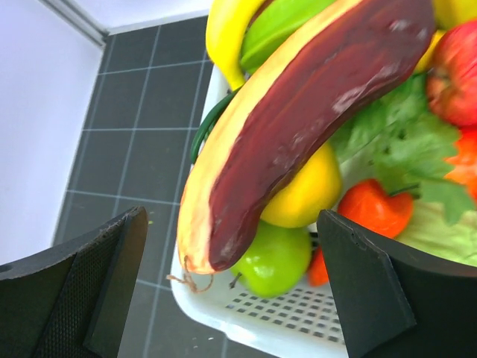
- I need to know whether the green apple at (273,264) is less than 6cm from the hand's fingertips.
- No.
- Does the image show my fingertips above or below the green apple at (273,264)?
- Above.
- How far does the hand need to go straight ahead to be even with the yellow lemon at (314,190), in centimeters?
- Approx. 3.7cm.
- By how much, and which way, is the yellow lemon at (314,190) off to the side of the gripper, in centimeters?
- 5.3cm to the right.
